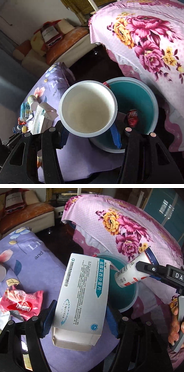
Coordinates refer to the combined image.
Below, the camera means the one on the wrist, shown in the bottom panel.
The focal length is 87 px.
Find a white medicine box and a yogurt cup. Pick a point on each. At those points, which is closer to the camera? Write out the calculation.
White medicine box: pixel (82, 301), depth ≈ 10.1 cm
Yogurt cup: pixel (133, 274), depth ≈ 15.4 cm
Depths: 10.1 < 15.4
Answer: white medicine box
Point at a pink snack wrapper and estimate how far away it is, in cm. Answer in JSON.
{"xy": [21, 304], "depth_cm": 15.0}
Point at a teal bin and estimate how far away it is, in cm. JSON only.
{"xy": [130, 298], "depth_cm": 28.8}
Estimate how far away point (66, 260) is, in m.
0.88
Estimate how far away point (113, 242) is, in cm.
39.7
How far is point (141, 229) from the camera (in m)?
0.28
